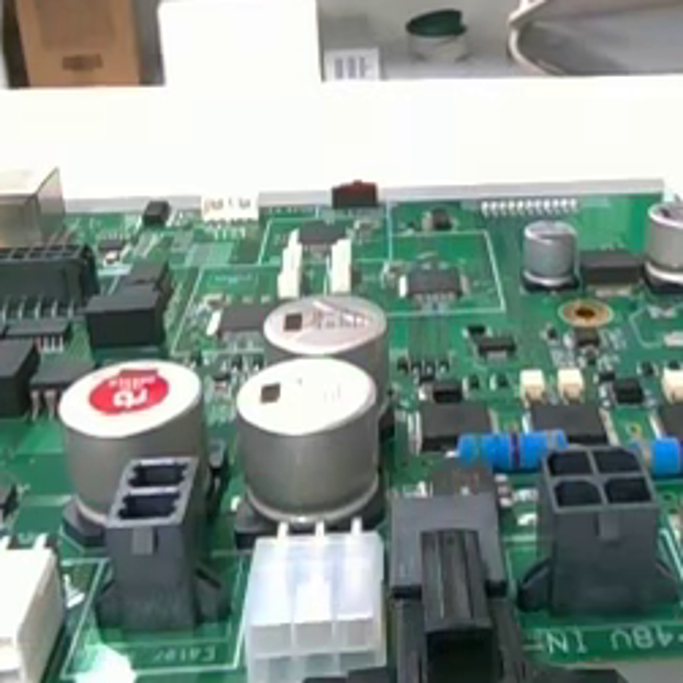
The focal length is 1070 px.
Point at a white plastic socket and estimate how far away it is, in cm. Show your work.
Location: (314, 610)
Edges: (244, 612), (385, 604)
Size in pixels = √((385 − 244)² + (612 − 604)²) = 141 px
Physical size ≈ 1.5 cm
Depth = focal length × physical size ÷ size in pixels = 1070 × 1.5 ÷ 141 = 11.4 cm
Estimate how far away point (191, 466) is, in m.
0.129
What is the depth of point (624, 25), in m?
2.068
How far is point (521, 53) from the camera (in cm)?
210.7
